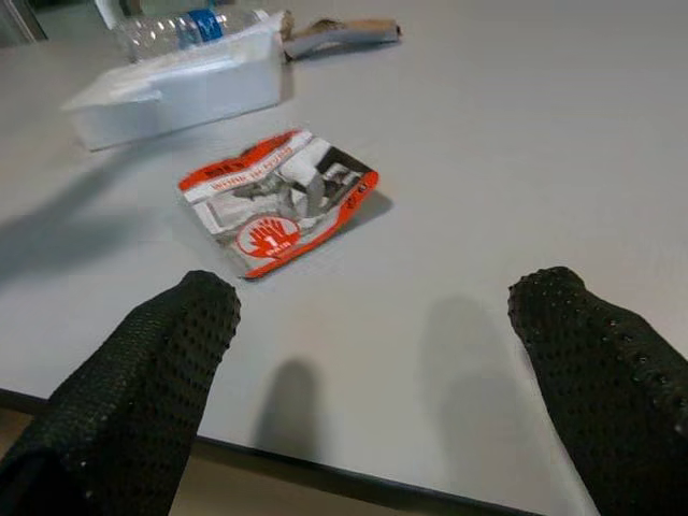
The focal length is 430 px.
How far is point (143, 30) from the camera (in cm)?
38.5
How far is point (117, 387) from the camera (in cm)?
6.0
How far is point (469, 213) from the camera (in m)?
0.177
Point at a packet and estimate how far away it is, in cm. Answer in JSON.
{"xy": [273, 201], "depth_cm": 20.1}
